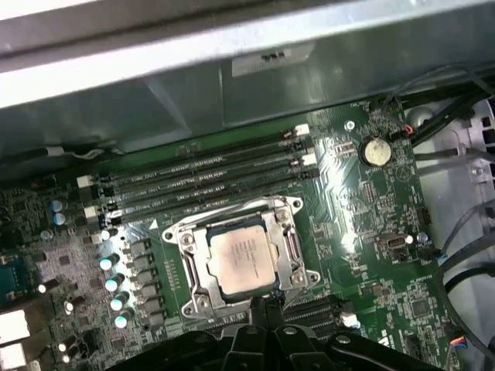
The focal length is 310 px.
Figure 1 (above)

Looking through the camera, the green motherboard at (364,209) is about 0.23 m away.
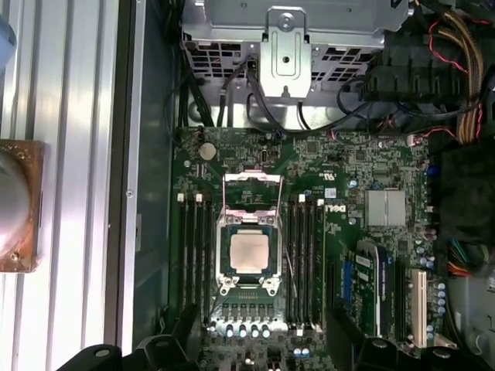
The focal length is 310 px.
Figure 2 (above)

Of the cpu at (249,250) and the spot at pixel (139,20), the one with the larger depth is the cpu at (249,250).
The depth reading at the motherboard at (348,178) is 0.36 m.
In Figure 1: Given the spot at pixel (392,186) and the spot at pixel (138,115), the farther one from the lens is the spot at pixel (392,186).
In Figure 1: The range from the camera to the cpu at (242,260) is 0.22 m.
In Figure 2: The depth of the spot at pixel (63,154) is 0.38 m.
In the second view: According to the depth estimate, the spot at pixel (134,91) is 0.21 m from the camera.
